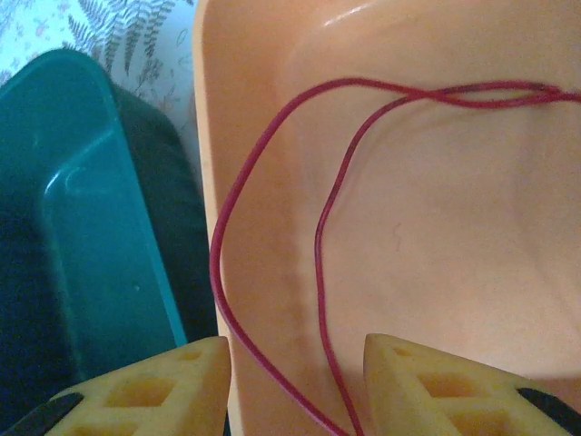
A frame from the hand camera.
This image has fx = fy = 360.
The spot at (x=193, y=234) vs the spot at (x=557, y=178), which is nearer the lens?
the spot at (x=557, y=178)
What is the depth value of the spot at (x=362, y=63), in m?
approx. 0.180 metres
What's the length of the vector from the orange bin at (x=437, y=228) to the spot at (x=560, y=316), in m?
approx. 0.058 metres
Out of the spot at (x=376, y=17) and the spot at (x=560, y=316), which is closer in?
the spot at (x=560, y=316)
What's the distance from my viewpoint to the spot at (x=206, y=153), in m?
approx. 0.139 metres
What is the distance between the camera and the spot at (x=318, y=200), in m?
approx. 0.186 metres
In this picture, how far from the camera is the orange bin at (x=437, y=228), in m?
approx. 0.162 metres
